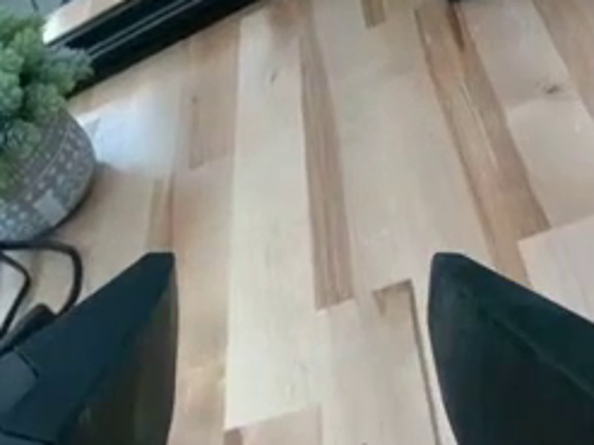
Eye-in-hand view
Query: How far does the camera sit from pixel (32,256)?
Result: 47 cm
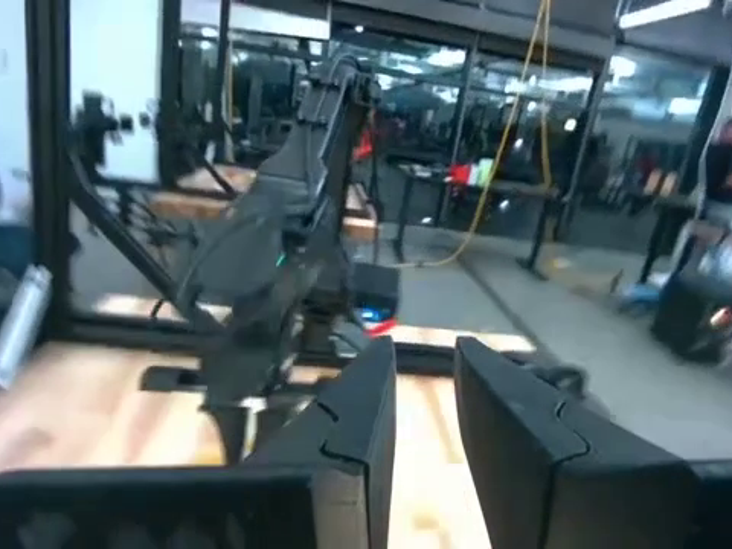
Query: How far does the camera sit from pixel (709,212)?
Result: 345 cm
